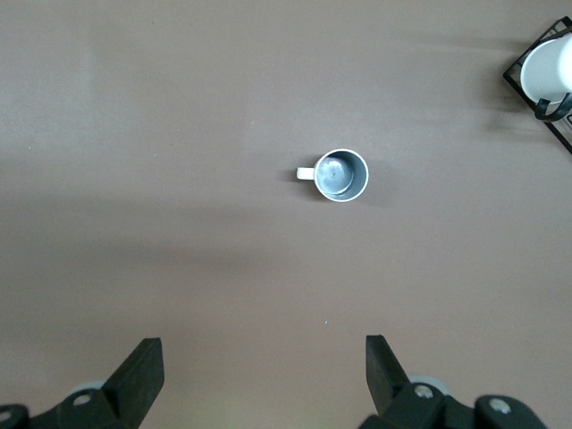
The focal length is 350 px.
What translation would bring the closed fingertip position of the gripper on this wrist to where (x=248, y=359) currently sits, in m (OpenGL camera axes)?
(-0.067, -0.224, -0.517)

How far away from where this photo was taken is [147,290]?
2.167ft

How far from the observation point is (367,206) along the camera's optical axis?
2.087ft

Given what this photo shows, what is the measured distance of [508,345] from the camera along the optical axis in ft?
2.207

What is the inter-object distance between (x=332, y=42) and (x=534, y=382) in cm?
76.3

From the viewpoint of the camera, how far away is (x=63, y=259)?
2.141ft

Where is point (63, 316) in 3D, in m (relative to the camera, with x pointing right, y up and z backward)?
(-0.438, -0.197, -0.669)

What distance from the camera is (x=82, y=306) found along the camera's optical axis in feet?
2.185

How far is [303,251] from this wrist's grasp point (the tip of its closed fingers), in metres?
0.486

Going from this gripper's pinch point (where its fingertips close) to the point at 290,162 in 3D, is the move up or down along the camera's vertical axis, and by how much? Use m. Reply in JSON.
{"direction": "up", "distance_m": 0.157}

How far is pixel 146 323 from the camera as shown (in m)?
0.670

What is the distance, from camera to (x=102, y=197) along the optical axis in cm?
63.5

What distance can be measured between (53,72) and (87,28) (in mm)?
99

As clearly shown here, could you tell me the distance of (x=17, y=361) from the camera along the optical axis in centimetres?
68.4

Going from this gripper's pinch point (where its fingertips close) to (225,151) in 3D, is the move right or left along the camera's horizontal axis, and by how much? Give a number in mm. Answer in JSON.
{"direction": "left", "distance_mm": 102}

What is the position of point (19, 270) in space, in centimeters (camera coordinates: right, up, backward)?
(-51.5, -10.4, -65.6)

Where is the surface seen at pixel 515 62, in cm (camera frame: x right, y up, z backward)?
(38.9, 26.4, -58.6)

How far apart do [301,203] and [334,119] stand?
16.1 centimetres

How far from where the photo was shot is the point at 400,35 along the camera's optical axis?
1.940ft

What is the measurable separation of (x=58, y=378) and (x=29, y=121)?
1.645 feet

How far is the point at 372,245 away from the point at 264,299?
0.229m

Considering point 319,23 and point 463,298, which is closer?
point 319,23

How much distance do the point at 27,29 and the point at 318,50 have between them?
1.653 ft

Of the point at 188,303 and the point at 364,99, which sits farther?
the point at 188,303

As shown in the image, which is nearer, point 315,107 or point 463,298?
point 315,107
